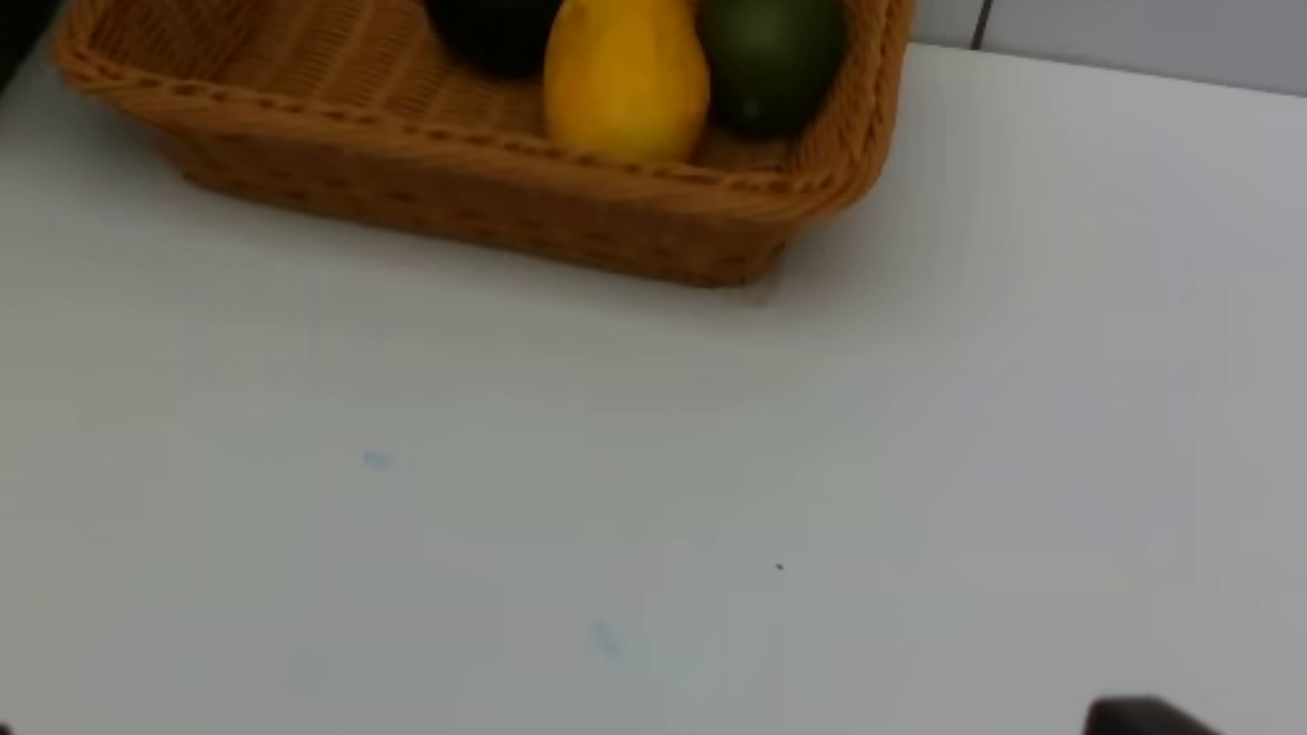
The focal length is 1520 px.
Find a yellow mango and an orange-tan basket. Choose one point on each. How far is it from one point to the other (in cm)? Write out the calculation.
Yellow mango: at (623, 66), depth ≈ 55.6 cm
Orange-tan basket: at (249, 23), depth ≈ 66.0 cm
Difference in the image plane ≈ 15.8 cm
Depth difference = 66.0 - 55.6 = 10.4 cm
Distance = √(difference in the image plane² + depth difference²) = √(15.8² + 10.4²) = 18.9 cm
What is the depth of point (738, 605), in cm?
47.6
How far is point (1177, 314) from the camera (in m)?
0.57
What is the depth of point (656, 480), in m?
0.51
